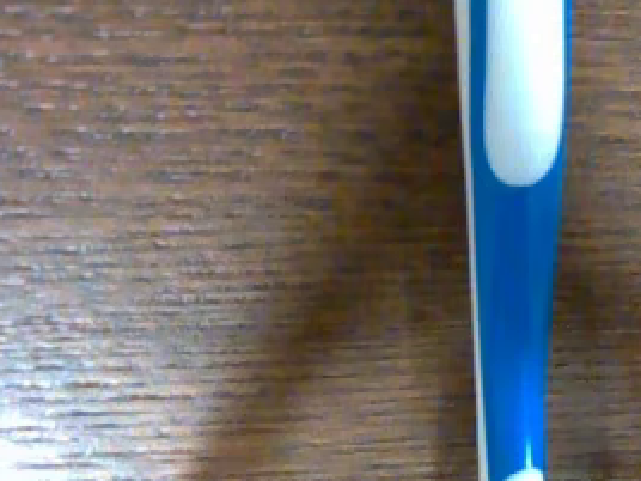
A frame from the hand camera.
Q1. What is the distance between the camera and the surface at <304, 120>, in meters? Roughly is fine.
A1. 0.08 m.

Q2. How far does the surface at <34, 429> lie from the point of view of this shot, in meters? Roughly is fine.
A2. 0.10 m.

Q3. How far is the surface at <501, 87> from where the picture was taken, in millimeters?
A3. 68 mm.

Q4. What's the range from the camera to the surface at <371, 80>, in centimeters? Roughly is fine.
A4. 8 cm.

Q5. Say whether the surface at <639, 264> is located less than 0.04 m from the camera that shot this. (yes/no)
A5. No.

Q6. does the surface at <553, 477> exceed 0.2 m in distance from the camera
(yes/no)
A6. No.

